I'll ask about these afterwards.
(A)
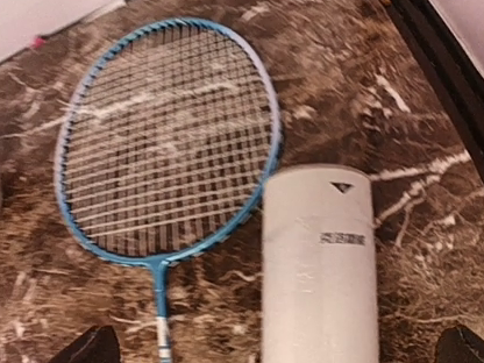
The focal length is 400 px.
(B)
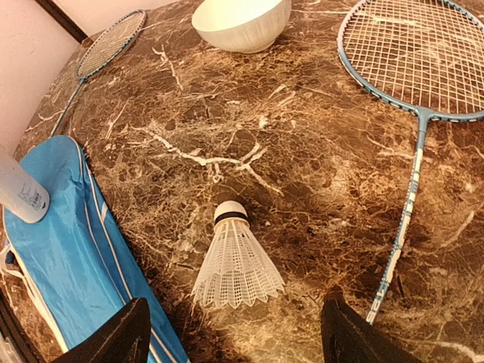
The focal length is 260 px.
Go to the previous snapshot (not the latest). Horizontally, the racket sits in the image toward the left.
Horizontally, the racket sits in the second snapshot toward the right.
